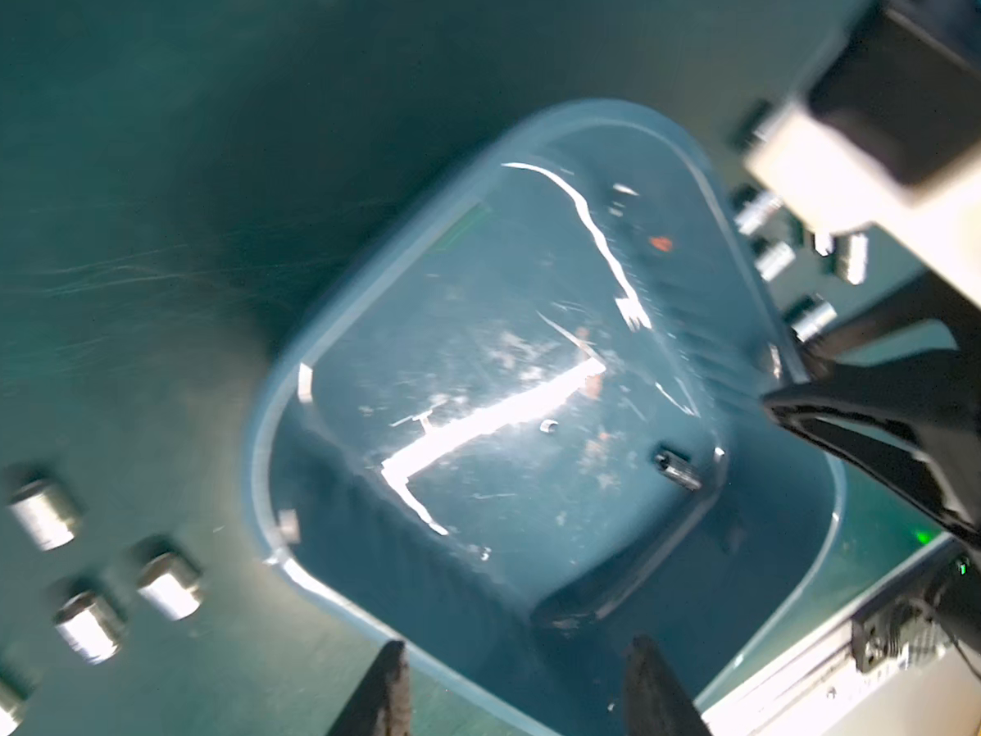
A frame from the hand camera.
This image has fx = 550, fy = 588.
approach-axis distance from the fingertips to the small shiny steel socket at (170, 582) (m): 0.076
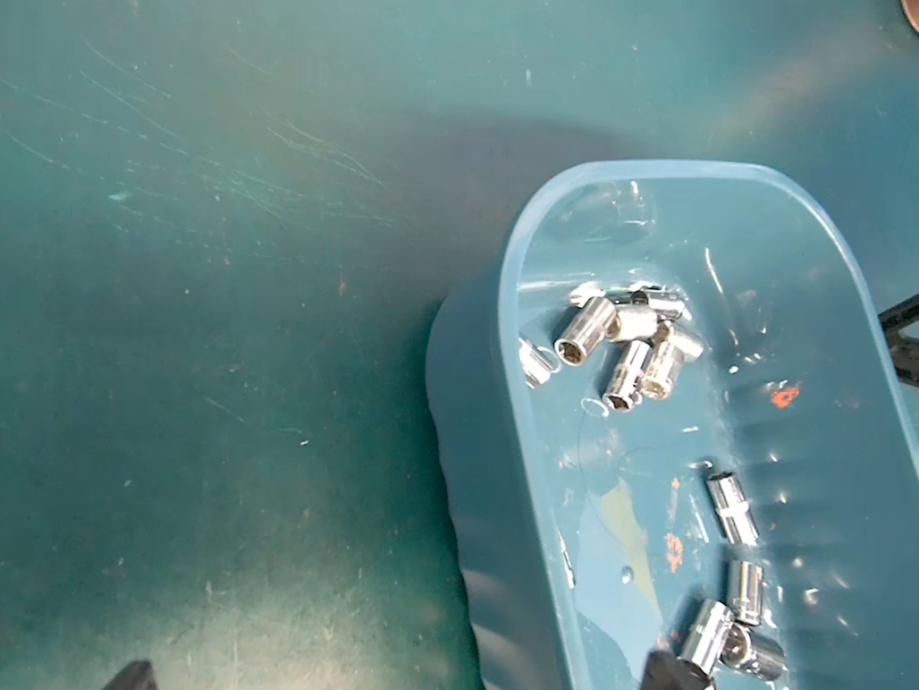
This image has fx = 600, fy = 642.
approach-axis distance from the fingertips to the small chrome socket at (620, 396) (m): 0.117
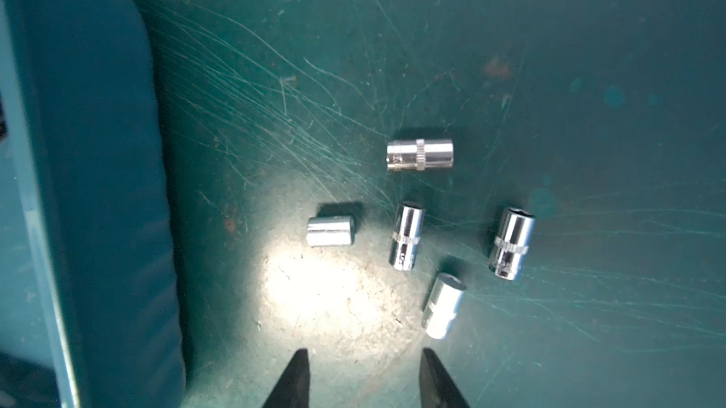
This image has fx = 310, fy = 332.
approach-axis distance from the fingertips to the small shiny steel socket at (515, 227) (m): 0.044
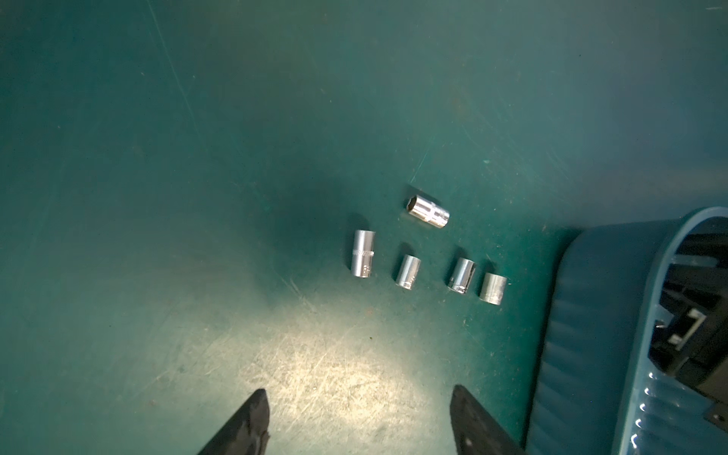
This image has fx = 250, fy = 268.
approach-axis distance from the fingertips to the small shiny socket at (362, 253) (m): 0.062
